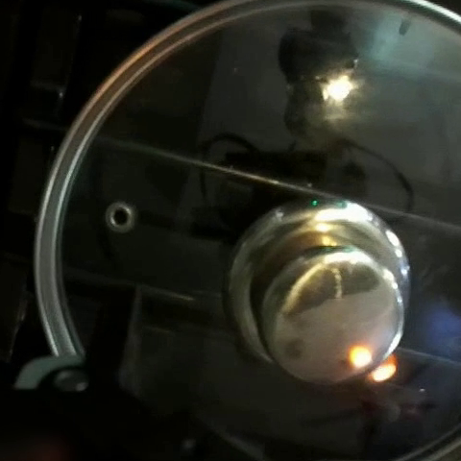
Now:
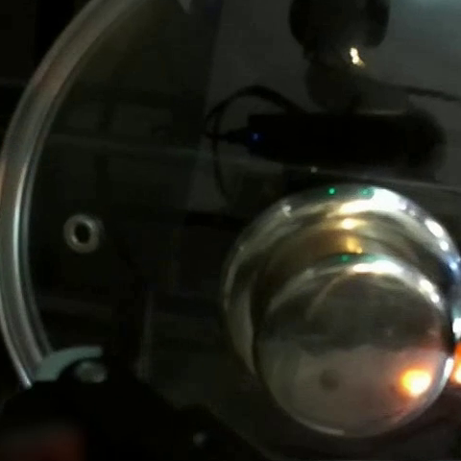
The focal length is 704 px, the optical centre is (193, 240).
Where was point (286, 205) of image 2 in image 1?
[279, 212]
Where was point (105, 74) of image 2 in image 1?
[141, 91]
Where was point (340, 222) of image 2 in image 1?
[322, 225]
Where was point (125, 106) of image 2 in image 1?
[152, 118]
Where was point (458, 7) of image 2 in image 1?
[413, 77]
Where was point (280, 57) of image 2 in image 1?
[278, 96]
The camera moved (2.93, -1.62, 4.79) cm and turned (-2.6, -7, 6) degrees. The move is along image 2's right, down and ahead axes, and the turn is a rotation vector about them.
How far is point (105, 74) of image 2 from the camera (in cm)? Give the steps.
In image 1: (141, 91)
Lens distortion: small
Corrected for the turn = (141, 91) rotated by (2.6, 7, -6) degrees = (210, 60)
Parallax in x = 210 - 105 = 105 px
Pixels from centre = 210 - 193 = 17 px
Depth = (focal length · move right - pixels from centre · move ahead) / parallax = (704 · 2.93 - 17 · 4.79) / 105 = (2062.72 - 81.43) / 105 = 1981.29 / 105 = 18.9 cm
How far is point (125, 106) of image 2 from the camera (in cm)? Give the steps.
In image 1: (152, 118)
Lens distortion: small
Corrected for the turn = (152, 118) rotated by (2.6, 7, -6) degrees = (224, 85)
Parallax in x = 224 - 125 = 99 px
Pixels from centre = 224 - 193 = 31 px
Depth = (focal length · move right - pixels from centre · move ahead) / parallax = (704 · 2.93 - 31 · 4.79) / 99 = (2062.72 - 148.49) / 99 = 1914.23 / 99 = 19.3 cm
